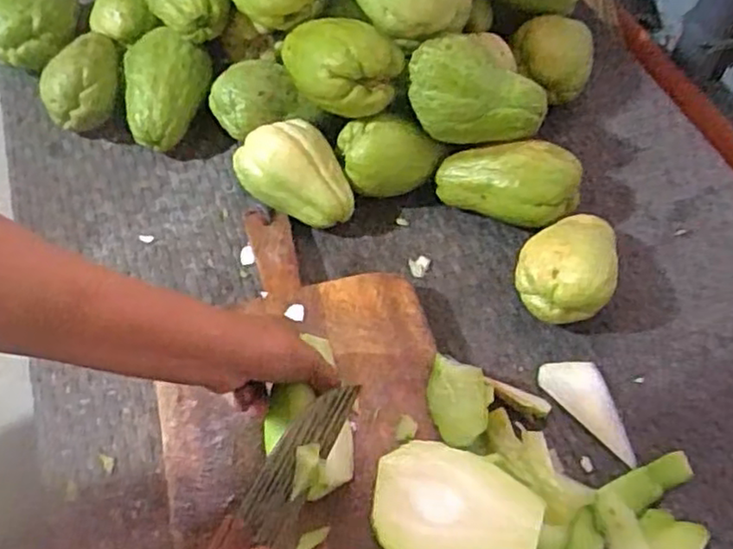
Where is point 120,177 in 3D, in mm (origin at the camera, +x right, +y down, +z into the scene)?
(-255, -101, 696)

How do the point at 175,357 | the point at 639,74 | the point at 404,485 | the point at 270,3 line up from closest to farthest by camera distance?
1. the point at 175,357
2. the point at 404,485
3. the point at 270,3
4. the point at 639,74

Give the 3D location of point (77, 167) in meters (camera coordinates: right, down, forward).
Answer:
(-0.304, -0.112, 0.706)

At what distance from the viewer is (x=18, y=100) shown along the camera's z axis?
757 millimetres

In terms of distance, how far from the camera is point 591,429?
56.3cm

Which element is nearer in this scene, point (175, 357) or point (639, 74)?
point (175, 357)

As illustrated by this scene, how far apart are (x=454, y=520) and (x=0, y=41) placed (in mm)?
671

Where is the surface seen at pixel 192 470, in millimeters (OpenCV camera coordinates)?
(-133, 151, 514)

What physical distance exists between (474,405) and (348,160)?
0.262m

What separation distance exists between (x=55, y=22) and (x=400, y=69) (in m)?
0.401

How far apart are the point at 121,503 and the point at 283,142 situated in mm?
341

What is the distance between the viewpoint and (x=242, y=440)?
20.72 inches

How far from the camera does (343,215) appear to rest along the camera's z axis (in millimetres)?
647

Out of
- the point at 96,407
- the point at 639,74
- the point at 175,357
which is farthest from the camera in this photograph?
the point at 639,74

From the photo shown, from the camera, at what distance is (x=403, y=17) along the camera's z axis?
2.000 ft

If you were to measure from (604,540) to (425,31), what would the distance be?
461mm

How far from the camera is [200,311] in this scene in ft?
1.258

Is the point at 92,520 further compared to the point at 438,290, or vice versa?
the point at 438,290

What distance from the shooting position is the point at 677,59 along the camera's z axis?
1364 millimetres

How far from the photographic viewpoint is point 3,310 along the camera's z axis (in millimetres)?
327

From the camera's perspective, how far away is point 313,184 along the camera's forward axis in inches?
24.72

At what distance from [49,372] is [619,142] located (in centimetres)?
62.4

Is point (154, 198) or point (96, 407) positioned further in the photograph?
point (154, 198)
